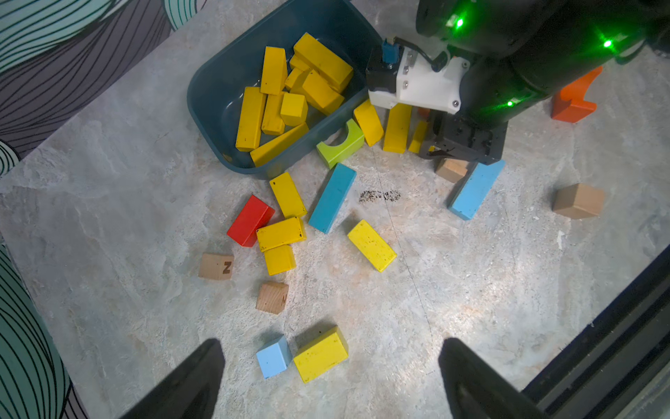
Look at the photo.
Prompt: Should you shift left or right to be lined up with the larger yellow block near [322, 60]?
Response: Left

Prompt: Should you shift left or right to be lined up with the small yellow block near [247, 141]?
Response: Left

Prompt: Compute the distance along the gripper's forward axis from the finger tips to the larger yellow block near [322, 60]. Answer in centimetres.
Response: 31.9 cm

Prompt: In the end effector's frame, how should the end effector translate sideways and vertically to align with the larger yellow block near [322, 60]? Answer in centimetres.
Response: Left 1.3 cm / up 11.7 cm

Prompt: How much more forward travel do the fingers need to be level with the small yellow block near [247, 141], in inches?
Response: 10.9 in

